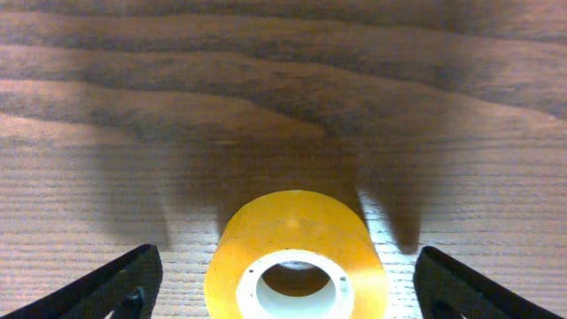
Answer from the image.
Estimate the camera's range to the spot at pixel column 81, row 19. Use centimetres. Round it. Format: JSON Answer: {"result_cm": 8}
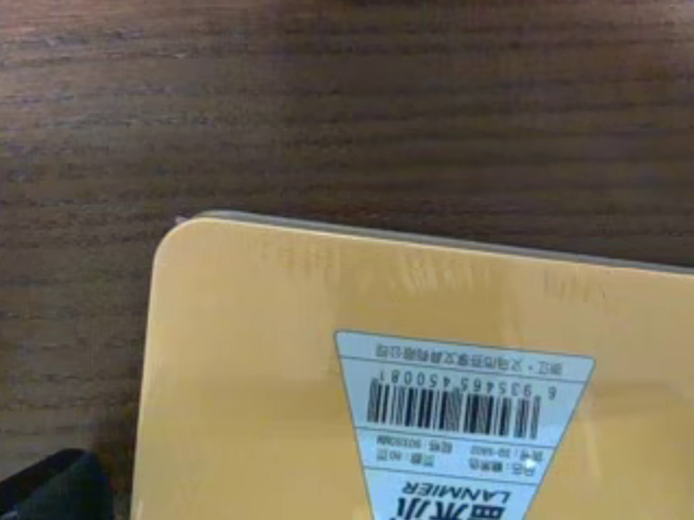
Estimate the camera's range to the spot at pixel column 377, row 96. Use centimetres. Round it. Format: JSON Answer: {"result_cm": 10}
